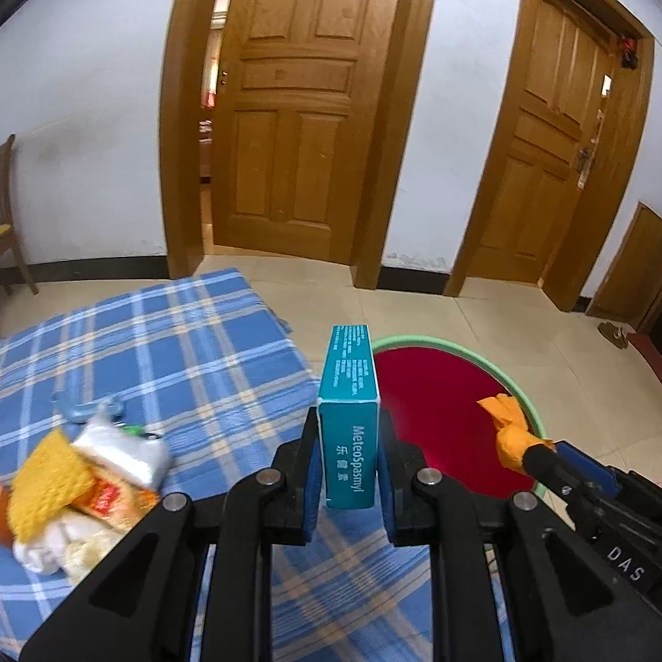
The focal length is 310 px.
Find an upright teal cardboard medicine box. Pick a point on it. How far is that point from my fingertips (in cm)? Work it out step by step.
Where the fingertips would meet: at (353, 418), depth ≈ 13.1 cm
Upright teal cardboard medicine box: at (350, 415), depth ≈ 9.8 cm
Forward = object depth - fingertip depth = 9.8 - 13.1 = -3.3 cm
Right of the fingertips ≈ -0.1 cm
Down from the fingertips ≈ -1.0 cm
Distance = √(forward² + right² + down²) = √((-3.3)² + (-0.1)² + (-1.0)²) = 3.4 cm
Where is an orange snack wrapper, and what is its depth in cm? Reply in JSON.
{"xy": [108, 502], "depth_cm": 13.4}
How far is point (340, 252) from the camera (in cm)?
155.4
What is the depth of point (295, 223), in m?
1.475
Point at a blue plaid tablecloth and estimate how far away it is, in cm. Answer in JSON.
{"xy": [179, 357], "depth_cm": 27.0}
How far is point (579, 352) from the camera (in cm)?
137.7
